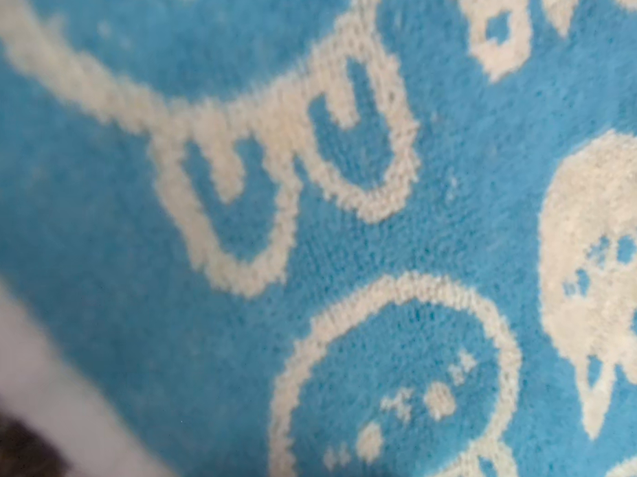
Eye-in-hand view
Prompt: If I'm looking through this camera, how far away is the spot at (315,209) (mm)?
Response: ~74 mm.

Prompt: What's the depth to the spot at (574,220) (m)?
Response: ~0.090 m.

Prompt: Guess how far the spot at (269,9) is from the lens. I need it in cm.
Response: ~6.6 cm.

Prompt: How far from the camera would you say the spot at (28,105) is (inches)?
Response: ~2.4 in.

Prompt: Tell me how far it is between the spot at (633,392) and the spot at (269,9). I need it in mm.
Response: ~118 mm.

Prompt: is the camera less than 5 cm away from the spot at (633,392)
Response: No.

